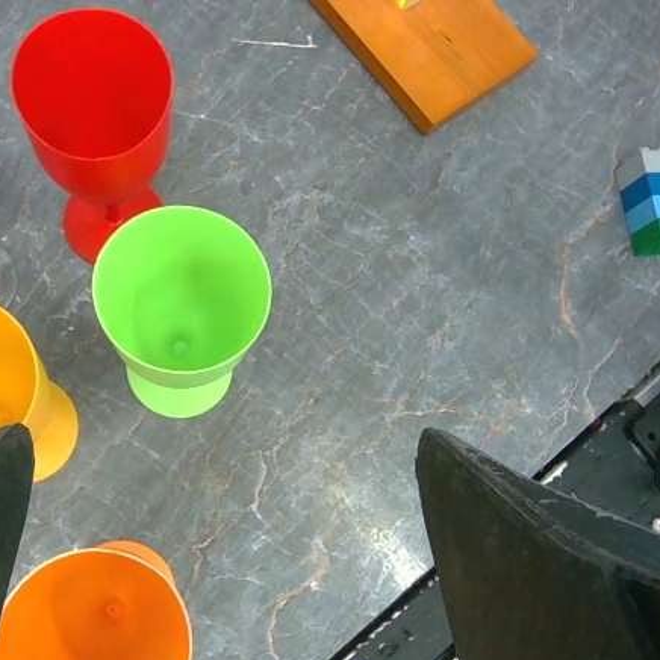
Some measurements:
**Question:** Should the operator aim the camera further right or left to push the green cup at (179, 273) out of the frame sooner?
**Answer:** Right

**Question:** If the photo is revealed on screen with a downward wipe, which of the red cup at (90, 64) or the green cup at (179, 273) shows up first?
**Answer:** The red cup

**Question:** Say the red cup at (90, 64) is blown rightward. Does it drift toward the middle or the edge of the image?
**Answer:** The middle

**Question:** If something struck the green cup at (179, 273) on its right as seen in the photo, would the green cup at (179, 273) move toward the edge or the middle of the frame?
**Answer:** The edge

**Question:** If the gripper pulled the red cup at (90, 64) sideways toward itself, which way would the red cup at (90, 64) slide, right or left, from the camera's view?
**Answer:** Right

